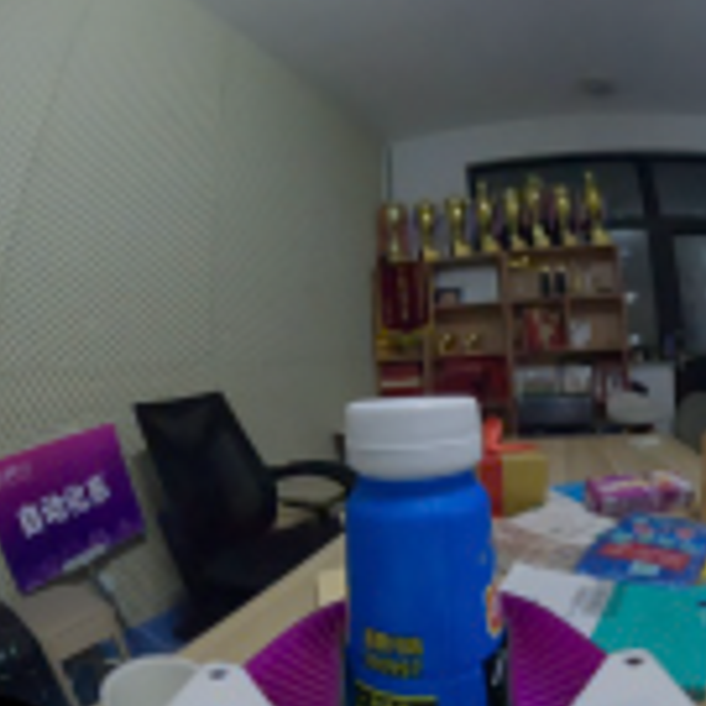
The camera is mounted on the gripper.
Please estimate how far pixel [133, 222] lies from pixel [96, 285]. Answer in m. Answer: 0.30 m
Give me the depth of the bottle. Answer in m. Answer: 0.09 m
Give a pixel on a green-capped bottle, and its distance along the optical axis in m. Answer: The camera can't see the green-capped bottle from here.
